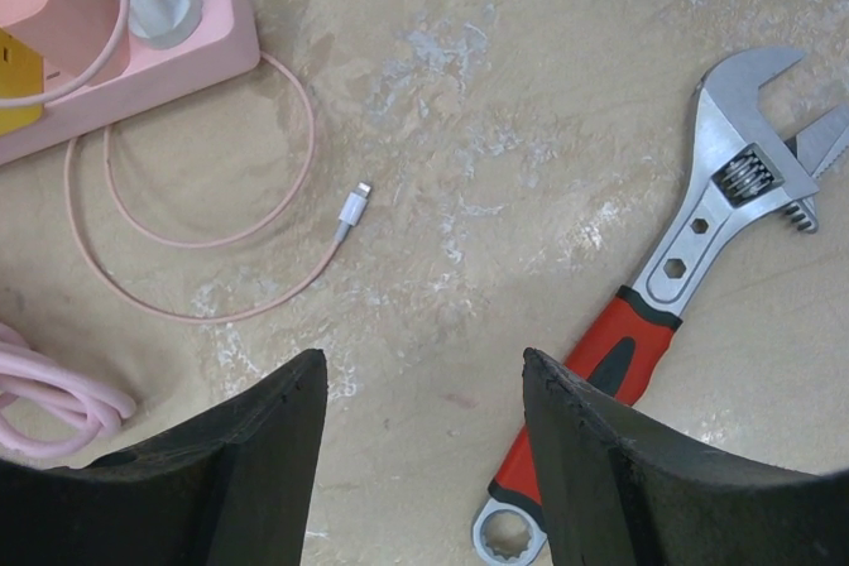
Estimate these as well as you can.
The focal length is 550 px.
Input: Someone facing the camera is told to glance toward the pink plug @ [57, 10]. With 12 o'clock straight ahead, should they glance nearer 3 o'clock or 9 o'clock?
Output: 3 o'clock.
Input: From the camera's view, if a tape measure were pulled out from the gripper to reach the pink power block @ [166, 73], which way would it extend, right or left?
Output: Left.
